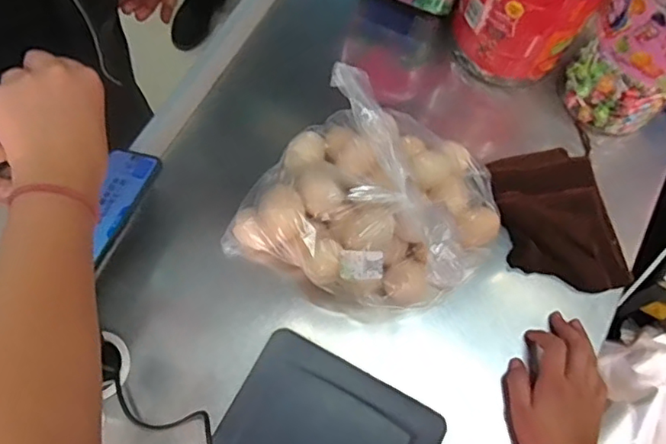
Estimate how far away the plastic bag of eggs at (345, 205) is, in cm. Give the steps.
Edges: (288, 142), (477, 269)
Physical size ≈ 23.3 cm
Apparent size = √((477 - 288)² + (269 - 142)²) = 228 px
Focal length ≈ 570 px
Distance = focal length · physical size / apparent size = 570 · 23.3 / 228 = 58.2 cm
